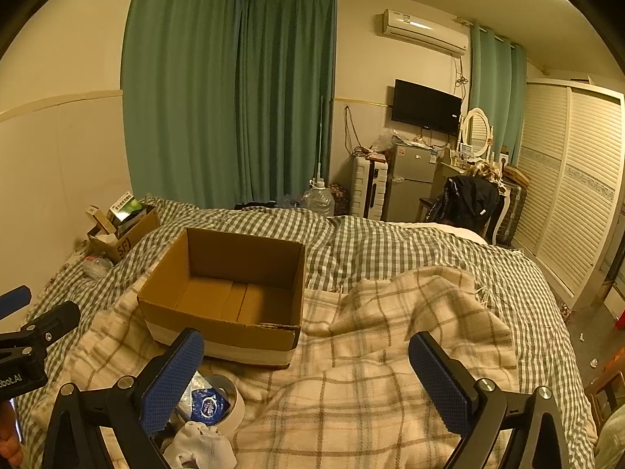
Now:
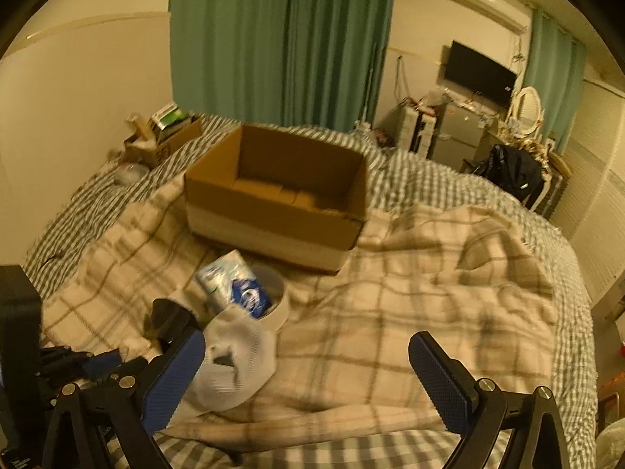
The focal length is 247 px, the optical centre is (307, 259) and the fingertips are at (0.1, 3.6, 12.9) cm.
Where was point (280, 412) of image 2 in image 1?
out of view
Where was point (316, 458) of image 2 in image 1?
out of view
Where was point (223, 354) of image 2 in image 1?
[189, 460]
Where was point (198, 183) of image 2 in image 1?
[149, 305]
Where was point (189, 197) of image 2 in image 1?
[145, 315]
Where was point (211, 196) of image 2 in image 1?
[163, 317]
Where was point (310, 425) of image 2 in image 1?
out of view
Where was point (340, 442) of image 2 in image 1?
out of view
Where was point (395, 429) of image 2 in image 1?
out of view
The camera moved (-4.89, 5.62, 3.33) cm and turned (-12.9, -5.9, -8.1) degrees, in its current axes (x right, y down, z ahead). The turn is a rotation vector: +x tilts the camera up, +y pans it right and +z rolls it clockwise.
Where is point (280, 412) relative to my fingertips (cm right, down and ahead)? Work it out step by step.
Same point in image 1: out of view, so can't triangulate
Depth by eye ≈ 15.9 cm
Right of the camera ≈ -2.0 cm
Down from the camera ≈ 11.5 cm
From the fingertips = (right, down, depth) - fingertips = (-2.0, 11.5, 15.9) - (0.1, 3.6, 12.9) = (-2.1, 7.9, 3.0) cm
Would closing now pinch that exact spot? no
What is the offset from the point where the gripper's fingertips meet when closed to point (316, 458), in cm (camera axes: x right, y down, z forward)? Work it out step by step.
Same point in image 1: out of view, so can't triangulate
Depth by eye ≈ 11.8 cm
Right of the camera ≈ 0.5 cm
Down from the camera ≈ 12.6 cm
From the fingertips = (right, down, depth) - fingertips = (0.5, 12.6, 11.8) - (0.1, 3.6, 12.9) = (0.4, 9.0, -1.1) cm
Would closing now pinch that exact spot? no
